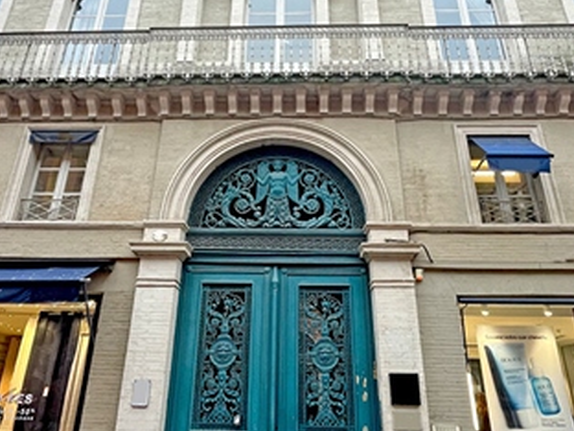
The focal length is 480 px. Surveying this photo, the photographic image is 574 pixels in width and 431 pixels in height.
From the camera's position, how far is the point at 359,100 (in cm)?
821

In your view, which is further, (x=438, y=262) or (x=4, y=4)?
(x=4, y=4)

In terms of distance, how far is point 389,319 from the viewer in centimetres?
703

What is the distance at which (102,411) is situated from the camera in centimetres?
697

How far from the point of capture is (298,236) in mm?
7817

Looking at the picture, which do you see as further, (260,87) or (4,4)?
(4,4)

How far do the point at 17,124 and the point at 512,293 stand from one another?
341 inches

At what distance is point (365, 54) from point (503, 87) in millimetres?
2426

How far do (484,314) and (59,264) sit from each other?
645 centimetres

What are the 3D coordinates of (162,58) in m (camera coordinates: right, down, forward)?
(-2.31, -2.95, 8.67)

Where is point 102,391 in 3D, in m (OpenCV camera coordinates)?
(-2.61, 2.43, 7.04)

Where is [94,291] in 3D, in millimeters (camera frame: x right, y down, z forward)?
(-2925, 1119, 7431)

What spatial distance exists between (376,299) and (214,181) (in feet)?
10.8

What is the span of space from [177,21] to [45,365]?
664cm

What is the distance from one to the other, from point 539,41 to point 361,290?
226 inches

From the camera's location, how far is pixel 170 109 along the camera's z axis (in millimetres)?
8298

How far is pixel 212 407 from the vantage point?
704cm

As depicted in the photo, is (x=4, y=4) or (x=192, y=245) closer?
(x=192, y=245)

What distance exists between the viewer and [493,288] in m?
7.37

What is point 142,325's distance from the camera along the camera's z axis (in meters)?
7.06

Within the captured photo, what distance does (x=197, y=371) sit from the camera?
23.5 ft
